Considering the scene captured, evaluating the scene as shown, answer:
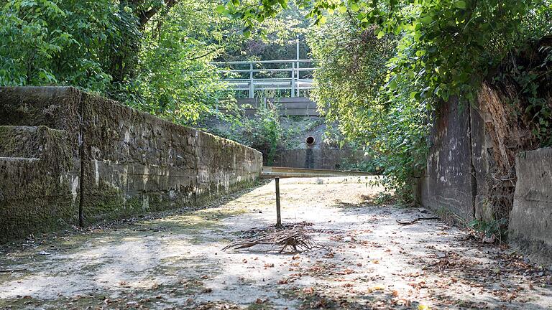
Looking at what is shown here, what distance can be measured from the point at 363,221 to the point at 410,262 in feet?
7.73

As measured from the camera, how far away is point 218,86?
12.2 meters

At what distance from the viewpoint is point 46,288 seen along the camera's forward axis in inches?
96.0

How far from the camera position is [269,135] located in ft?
59.6

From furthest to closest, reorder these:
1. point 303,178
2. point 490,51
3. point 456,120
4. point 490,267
point 303,178 → point 456,120 → point 490,51 → point 490,267

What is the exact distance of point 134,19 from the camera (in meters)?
7.71

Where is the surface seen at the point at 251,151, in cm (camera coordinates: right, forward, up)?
(-64, 1266, 8)

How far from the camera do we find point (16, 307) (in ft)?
6.88

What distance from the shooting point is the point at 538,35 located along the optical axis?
3627 mm

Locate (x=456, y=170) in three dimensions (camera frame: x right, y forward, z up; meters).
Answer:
(1.84, 4.98, -0.16)

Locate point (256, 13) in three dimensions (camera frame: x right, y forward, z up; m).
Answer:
(-0.14, 3.72, 1.08)

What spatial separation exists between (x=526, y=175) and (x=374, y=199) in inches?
195

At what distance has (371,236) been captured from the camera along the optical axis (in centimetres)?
431

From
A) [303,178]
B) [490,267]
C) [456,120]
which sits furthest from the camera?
[303,178]

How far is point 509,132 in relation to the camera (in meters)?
3.71

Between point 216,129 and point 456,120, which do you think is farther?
point 216,129

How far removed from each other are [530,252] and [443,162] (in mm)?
2493

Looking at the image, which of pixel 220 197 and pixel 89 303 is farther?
pixel 220 197

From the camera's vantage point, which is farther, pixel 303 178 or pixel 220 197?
pixel 303 178

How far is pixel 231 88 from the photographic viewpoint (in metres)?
14.2

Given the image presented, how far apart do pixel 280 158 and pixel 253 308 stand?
53.7 ft

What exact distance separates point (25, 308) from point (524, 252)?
2.89m

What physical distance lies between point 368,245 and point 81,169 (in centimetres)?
261
